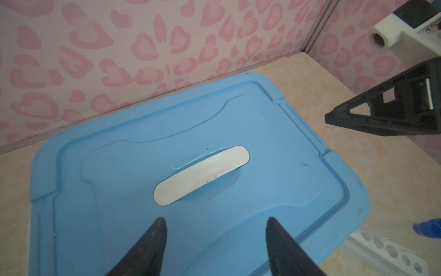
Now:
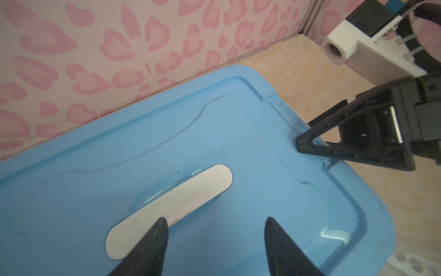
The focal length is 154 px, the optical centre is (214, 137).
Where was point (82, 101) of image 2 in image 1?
[107, 92]
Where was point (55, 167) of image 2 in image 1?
[110, 136]
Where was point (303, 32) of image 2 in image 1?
[305, 51]
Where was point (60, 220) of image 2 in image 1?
[118, 175]
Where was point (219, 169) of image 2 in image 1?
[239, 149]
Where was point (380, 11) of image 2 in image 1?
moved
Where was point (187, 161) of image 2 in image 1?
[214, 141]
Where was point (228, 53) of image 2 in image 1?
[238, 63]
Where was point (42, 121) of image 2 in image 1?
[69, 106]
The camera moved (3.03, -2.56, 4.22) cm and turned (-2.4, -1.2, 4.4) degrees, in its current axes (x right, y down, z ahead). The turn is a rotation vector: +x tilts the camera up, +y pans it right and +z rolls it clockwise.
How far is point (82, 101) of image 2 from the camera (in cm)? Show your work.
Match in image 1: (107, 92)
Lens distortion: small
With the camera's turn undone = (107, 92) rotated by (2.4, 1.2, -4.4) degrees = (107, 94)
Shift in x = 107 − 82 = 25 px
Pixels from centre = 107 − 214 = -107 px
Depth = (focal length × move right − pixels from centre × move ahead) ÷ shift = (154 × 3.03 − (-107) × 4.22) ÷ 25 = (466.62 − (-451.54)) ÷ 25 = 918.16 ÷ 25 = 36.7 cm
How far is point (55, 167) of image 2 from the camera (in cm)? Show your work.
Match in image 1: (110, 136)
Lens distortion: small
With the camera's turn undone = (110, 136) rotated by (2.4, 1.2, -4.4) degrees = (115, 137)
Shift in x = 115 − 55 = 60 px
Pixels from centre = 115 − 214 = -99 px
Depth = (focal length × move right − pixels from centre × move ahead) ÷ shift = (154 × 3.03 − (-99) × 4.22) ÷ 60 = (466.62 − (-417.78)) ÷ 60 = 884.4 ÷ 60 = 14.7 cm
